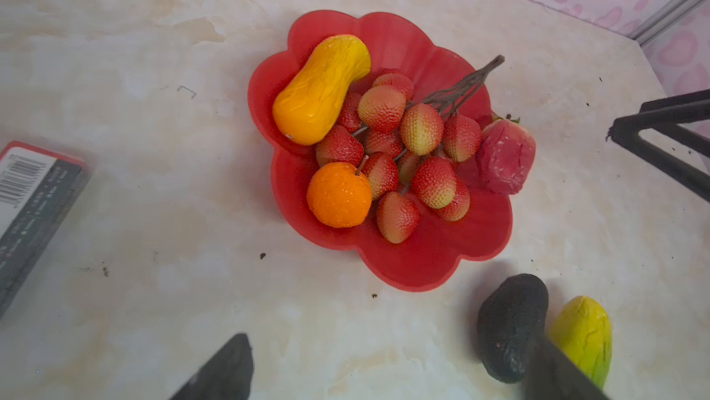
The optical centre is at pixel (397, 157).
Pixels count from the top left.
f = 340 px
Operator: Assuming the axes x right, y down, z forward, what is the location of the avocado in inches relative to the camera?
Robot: 3.8, 4.6, 10.4
